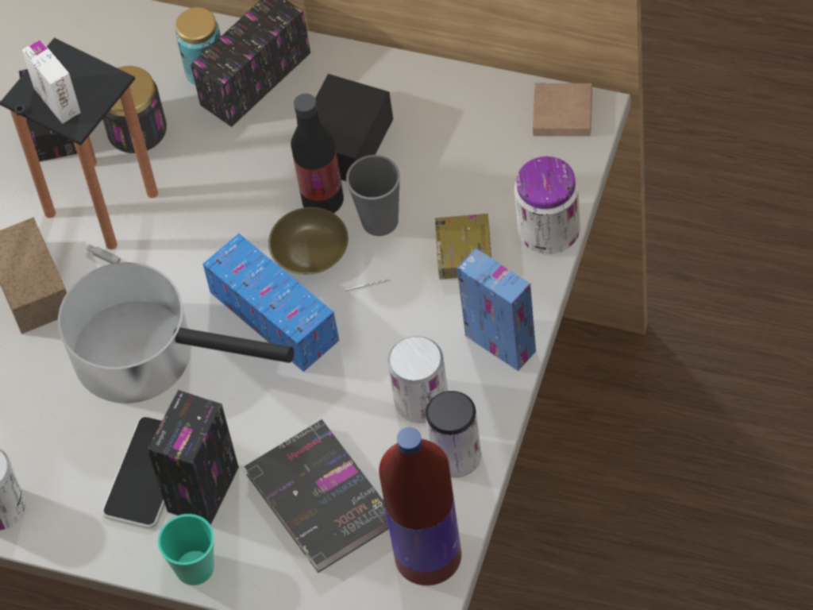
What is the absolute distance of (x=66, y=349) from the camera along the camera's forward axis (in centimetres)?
392.9

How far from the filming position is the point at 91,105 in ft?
12.758

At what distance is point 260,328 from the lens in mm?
3975

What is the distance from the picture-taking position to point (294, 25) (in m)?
4.169

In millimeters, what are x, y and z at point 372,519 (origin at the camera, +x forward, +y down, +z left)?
(3803, 279, 44)

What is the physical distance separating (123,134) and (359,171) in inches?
14.16

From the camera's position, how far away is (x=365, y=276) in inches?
158.84

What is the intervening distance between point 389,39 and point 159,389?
0.659m

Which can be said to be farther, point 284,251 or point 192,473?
point 284,251

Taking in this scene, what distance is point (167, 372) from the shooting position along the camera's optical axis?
12.897 feet

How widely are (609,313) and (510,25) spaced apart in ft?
2.396

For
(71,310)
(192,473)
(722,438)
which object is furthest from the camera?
(722,438)

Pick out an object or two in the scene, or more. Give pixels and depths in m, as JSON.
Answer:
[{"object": "cup", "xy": [188, 548], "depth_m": 3.815}]

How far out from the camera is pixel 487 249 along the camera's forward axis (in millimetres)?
4008

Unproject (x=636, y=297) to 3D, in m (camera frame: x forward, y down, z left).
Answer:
(4.639, -0.012, -0.366)

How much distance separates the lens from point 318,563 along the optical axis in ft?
12.402

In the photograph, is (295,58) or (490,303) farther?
(295,58)

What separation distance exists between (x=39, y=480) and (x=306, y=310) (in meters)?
0.424
